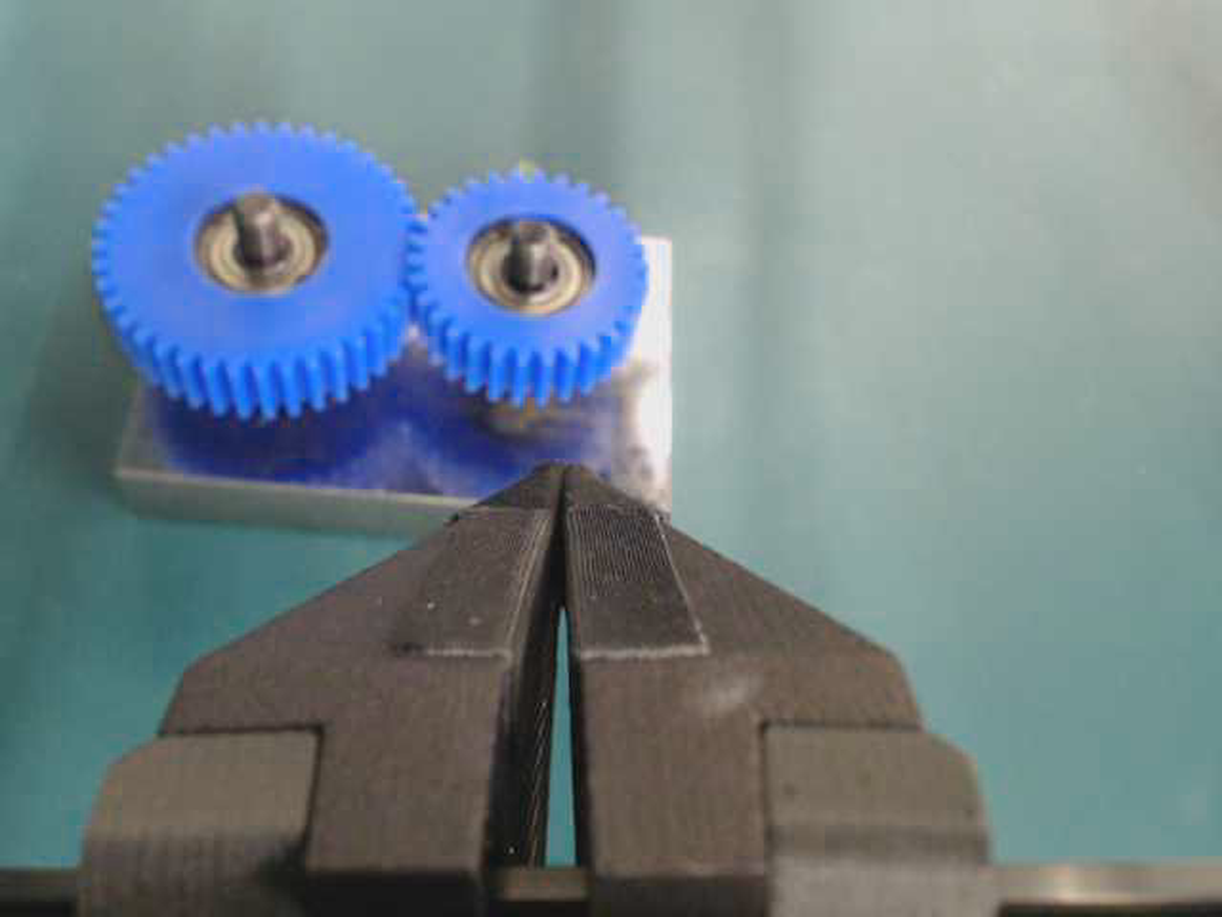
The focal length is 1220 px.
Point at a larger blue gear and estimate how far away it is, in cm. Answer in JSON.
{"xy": [249, 354], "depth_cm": 27.9}
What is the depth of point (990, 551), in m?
0.35
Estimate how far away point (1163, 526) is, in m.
0.36
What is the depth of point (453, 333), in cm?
28.7
